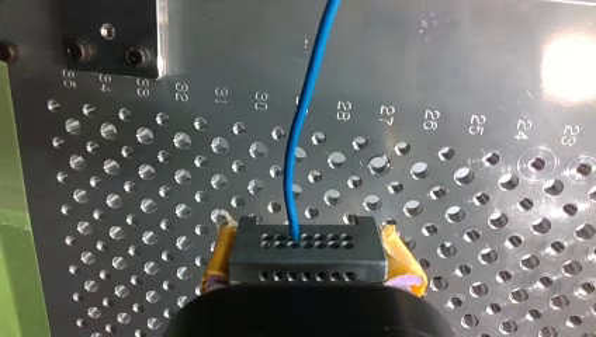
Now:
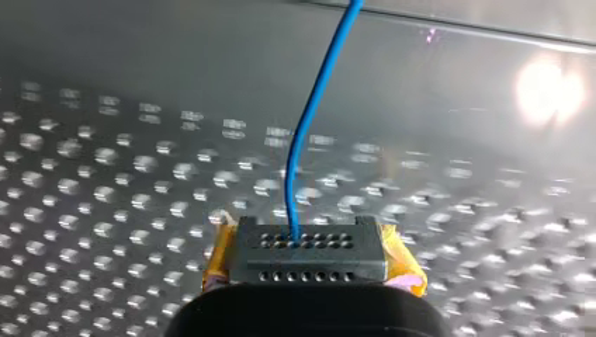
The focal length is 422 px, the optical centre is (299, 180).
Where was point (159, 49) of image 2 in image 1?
[503, 59]
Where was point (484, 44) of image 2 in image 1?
out of view
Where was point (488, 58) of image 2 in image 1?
out of view
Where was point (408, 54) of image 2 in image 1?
out of view
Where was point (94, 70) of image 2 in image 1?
[424, 85]
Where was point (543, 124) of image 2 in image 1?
out of view
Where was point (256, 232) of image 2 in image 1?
on the gripper
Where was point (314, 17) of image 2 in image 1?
out of view
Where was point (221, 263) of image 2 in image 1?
on the gripper
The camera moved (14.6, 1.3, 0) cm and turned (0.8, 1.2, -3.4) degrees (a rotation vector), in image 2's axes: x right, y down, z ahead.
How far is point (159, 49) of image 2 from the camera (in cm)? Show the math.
Match in image 1: (503, 59)
Lens distortion: small
Corrected for the turn = (503, 59) rotated by (-0.8, -1.2, 3.4) degrees = (498, 78)
Disparity in x = 498 - 159 = 339 px
Pixels from centre = 498 - 299 = 199 px
Depth = (focal length · move right - pixels from centre · move ahead) / disparity = (422 · 14.6 - 199 · 0) / 339 = (6161.2 - 0) / 339 = 6161.2 / 339 = 18.2 cm
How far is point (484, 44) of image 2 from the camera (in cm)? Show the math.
Match in image 1: out of view, so can't triangulate
Depth by eye ≈ 16.2 cm
